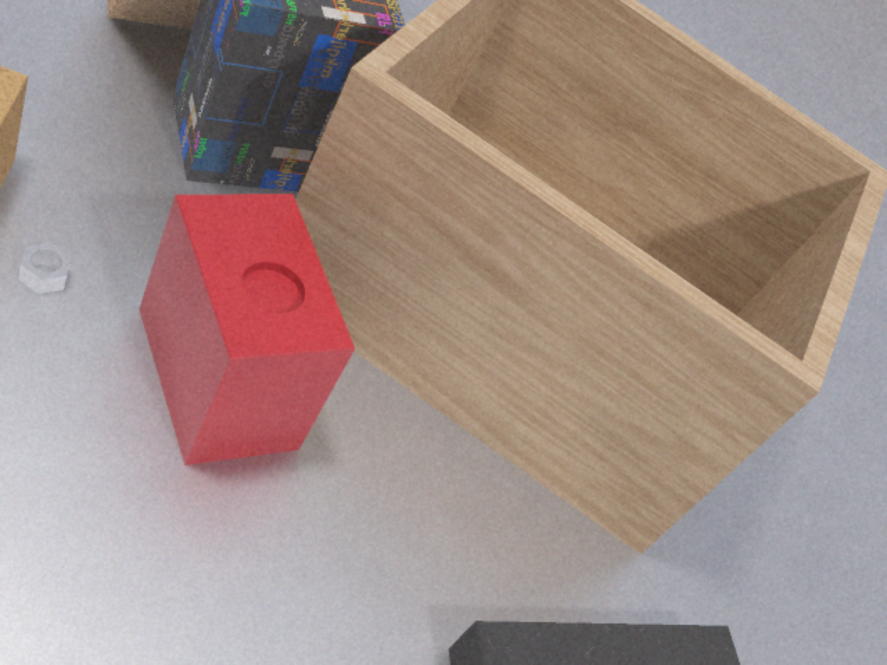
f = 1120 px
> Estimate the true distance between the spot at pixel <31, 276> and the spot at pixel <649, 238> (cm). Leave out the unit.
27.9
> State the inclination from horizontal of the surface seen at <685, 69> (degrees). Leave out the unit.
90
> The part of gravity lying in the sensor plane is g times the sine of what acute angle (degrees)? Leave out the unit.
45
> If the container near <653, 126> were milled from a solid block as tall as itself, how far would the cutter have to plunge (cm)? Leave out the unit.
10.5
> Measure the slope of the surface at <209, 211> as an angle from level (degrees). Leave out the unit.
0
